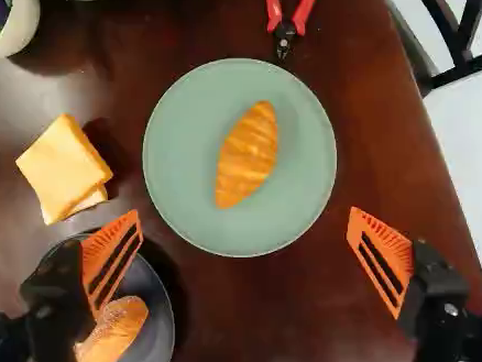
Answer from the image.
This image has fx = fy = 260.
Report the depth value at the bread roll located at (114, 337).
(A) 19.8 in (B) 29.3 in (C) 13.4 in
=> C
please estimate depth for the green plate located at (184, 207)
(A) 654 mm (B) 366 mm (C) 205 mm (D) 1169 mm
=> B
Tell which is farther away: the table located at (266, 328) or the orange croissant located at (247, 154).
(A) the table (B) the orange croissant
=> A
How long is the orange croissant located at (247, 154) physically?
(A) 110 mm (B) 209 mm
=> A
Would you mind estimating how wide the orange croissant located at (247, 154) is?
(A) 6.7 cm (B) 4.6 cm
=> A
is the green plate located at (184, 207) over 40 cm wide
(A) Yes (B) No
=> B
